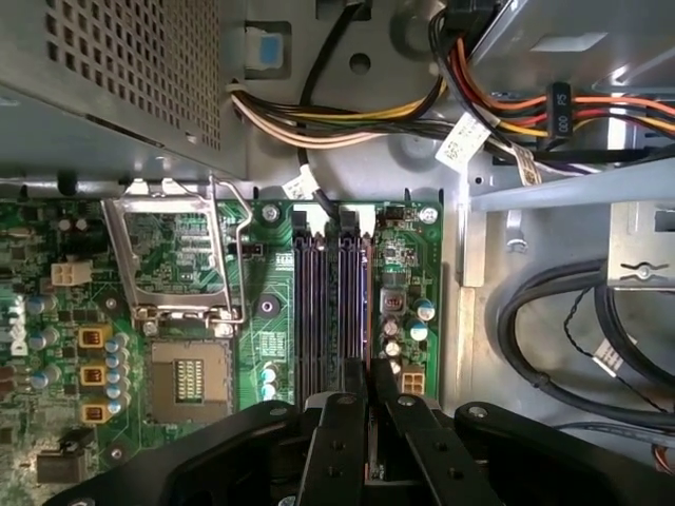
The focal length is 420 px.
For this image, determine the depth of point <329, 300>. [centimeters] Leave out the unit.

19.0

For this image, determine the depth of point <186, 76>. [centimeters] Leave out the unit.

12.7

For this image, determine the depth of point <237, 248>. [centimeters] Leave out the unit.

17.7

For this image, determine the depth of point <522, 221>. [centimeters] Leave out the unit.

20.3

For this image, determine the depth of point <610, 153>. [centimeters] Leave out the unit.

17.3

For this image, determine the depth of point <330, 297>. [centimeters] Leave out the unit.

19.0

